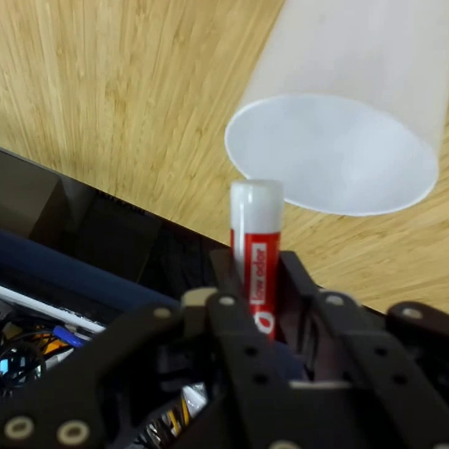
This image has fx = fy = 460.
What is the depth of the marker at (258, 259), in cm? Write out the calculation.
Actual size ≈ 1.5 cm
Endpoints: (234, 259), (278, 259)
Apparent size = 278 - 234 = 44 px
Distance from the camera = focal length · actual size / apparent size = 460 · 1.5 / 44 = 15.7 cm
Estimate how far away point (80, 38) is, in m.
0.290
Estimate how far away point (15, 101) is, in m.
0.400
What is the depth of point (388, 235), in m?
0.368
